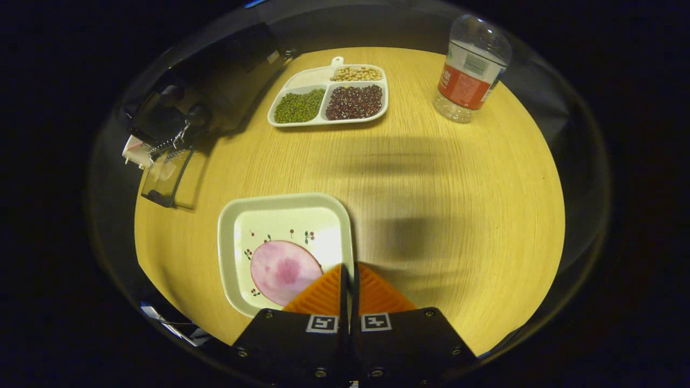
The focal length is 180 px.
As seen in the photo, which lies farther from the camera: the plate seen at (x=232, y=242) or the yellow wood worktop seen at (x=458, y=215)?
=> The plate.
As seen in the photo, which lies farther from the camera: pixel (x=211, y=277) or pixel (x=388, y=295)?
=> Pixel (x=211, y=277).
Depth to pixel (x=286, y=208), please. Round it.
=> About 16 cm.
